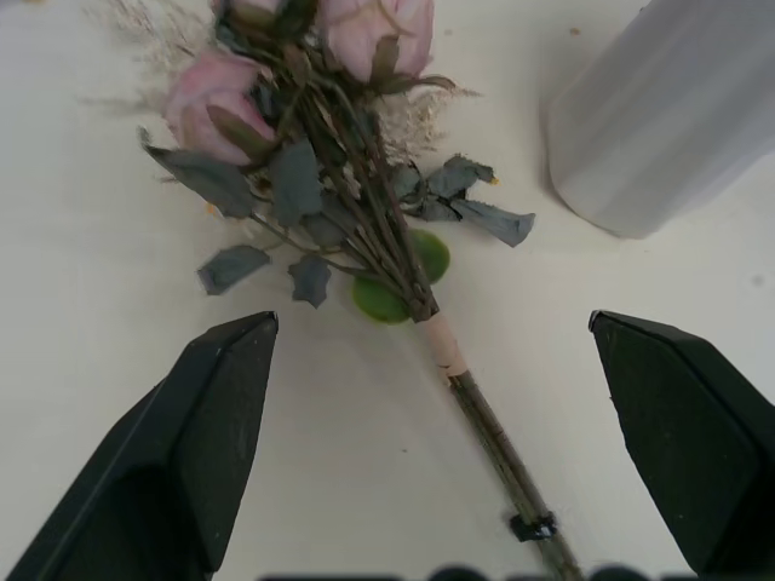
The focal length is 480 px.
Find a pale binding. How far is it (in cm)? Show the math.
Location: (443, 345)
Endpoints: (430, 318), (457, 375)
Size in the image = √((457 − 430)² + (375 − 318)²) = 63 px
Real size ≈ 2.5 cm
Distance from the camera = focal length × real size ÷ size in the image = 480 × 2.5 ÷ 63 = 19.0 cm
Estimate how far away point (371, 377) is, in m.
0.188
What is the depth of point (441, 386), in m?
0.189
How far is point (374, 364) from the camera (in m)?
0.189
